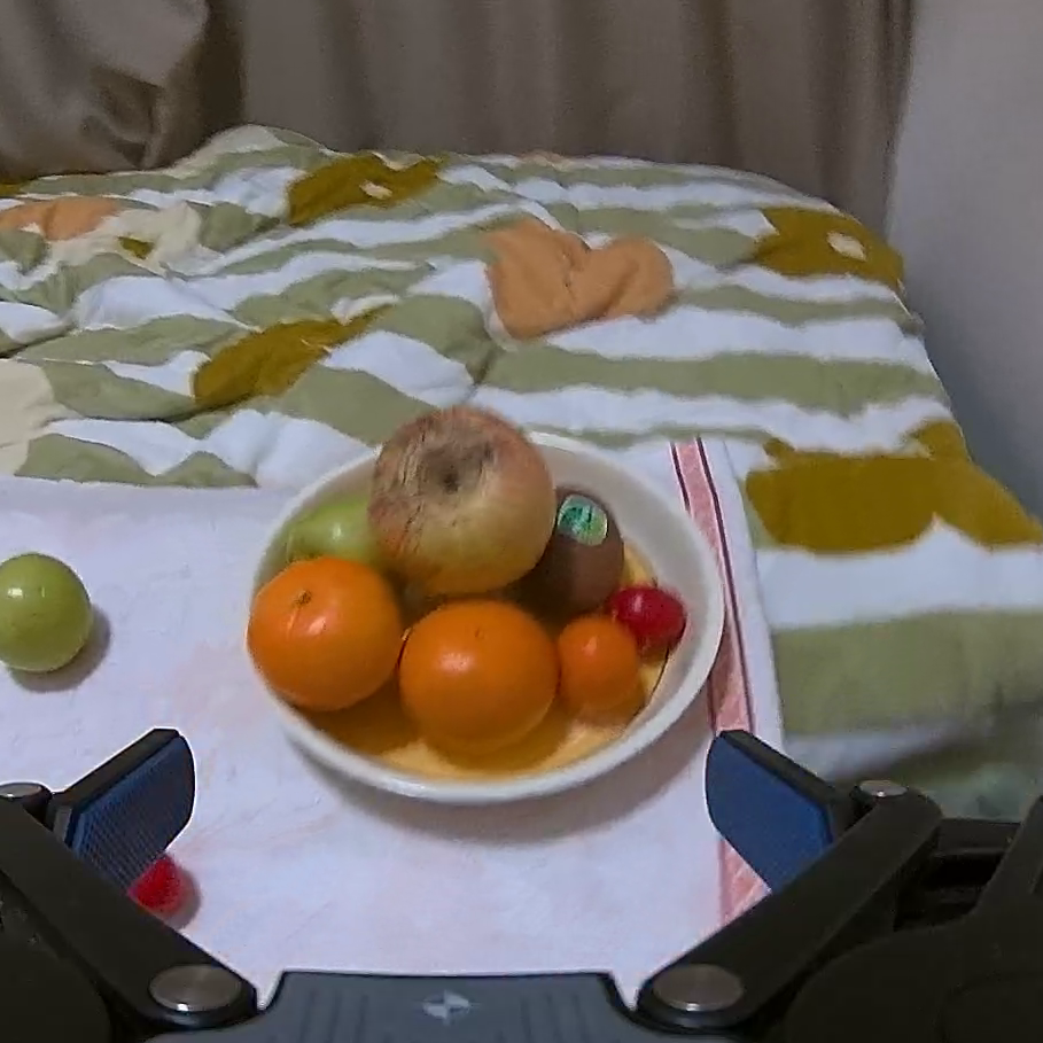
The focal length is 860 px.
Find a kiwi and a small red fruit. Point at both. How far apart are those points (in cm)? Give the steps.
Kiwi: at (575, 574), depth ≈ 34.8 cm
Small red fruit: at (645, 610), depth ≈ 33.8 cm
Difference in the image plane ≈ 3.1 cm
Depth difference = 34.8 - 33.8 = 1.0 cm
Total distance = √(difference in the image plane² + depth difference²) = √(3.1² + 1.0²) = 3.3 cm
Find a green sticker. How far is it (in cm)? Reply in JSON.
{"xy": [581, 518], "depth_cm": 35.6}
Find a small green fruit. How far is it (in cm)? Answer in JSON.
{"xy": [32, 600], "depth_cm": 34.8}
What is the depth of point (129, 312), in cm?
94.3
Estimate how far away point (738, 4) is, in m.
1.13
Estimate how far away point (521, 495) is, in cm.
30.8
